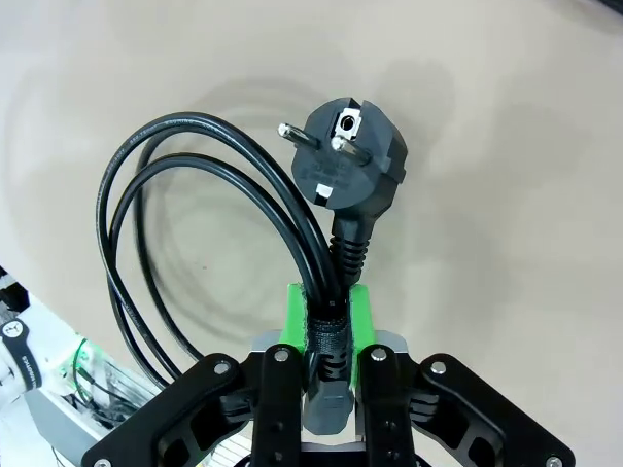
Give me the depth of pixel (x=311, y=323). (in cm) Tell me briefly.
=> Somewhere near 14.2 centimeters.
Please estimate how far pixel (x=369, y=371) lies from the table near (x=517, y=196). (in cm) Tell me briefly.
=> Around 11.1 centimeters, point to point.
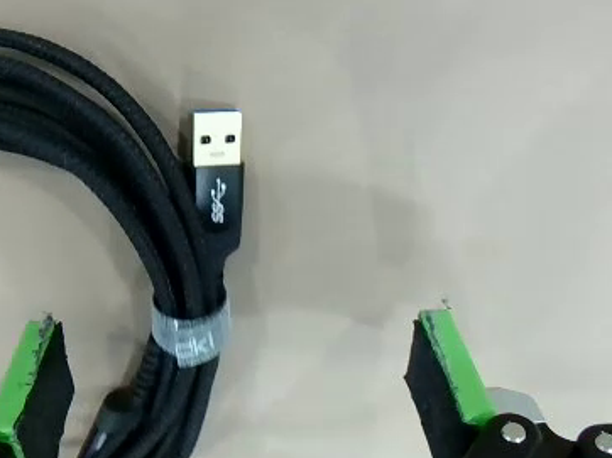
Give me the depth of pixel (x=550, y=303). (in cm) Tell me briefly.
=> Somewhere near 17.1 centimeters.
Please estimate how far pixel (x=550, y=303) lies from pixel (x=213, y=161). (in cm) Tell me briefly.
=> Around 10.6 centimeters, point to point.
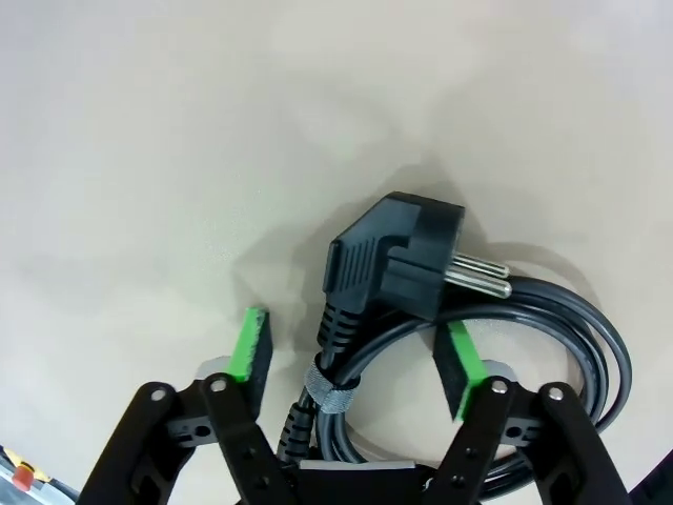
Give me the depth of pixel (x=434, y=177). (in cm) Tell me briefly.
=> Somewhere near 12.1 centimeters.
Please estimate how far pixel (x=103, y=95) lies from pixel (x=433, y=441). (in cm) Tell me briefly.
=> Around 21.5 centimeters, point to point.
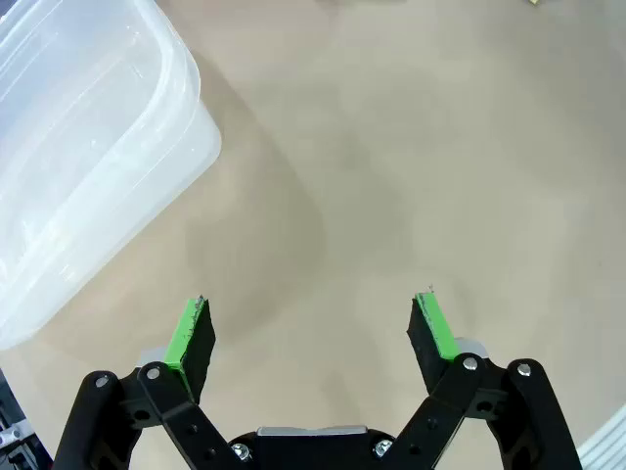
Give me the depth of pixel (x=152, y=449). (in cm) Tell me briefly.
=> Somewhere near 25.7 centimeters.
Please estimate how far pixel (x=239, y=352) lies from pixel (x=440, y=102). (in cm) Tell me briefly.
=> Around 23.7 centimeters, point to point.
